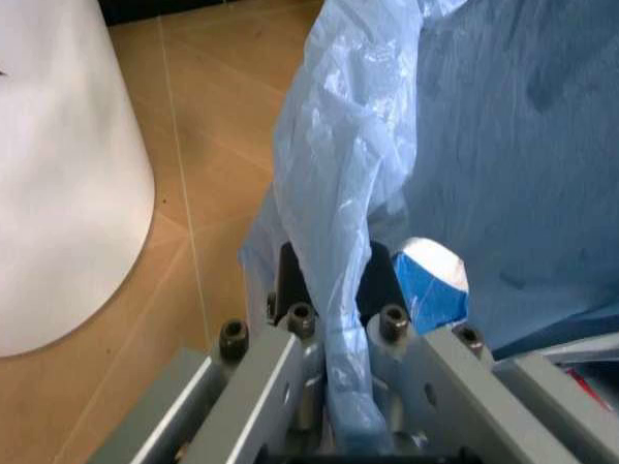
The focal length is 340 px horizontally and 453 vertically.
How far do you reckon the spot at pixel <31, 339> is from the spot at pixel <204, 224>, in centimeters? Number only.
24.3
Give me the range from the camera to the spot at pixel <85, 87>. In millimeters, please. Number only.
325
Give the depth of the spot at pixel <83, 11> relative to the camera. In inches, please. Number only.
12.2
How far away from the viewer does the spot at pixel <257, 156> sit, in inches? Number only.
23.3
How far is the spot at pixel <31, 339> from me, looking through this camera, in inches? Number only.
15.9
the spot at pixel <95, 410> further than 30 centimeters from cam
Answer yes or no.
yes
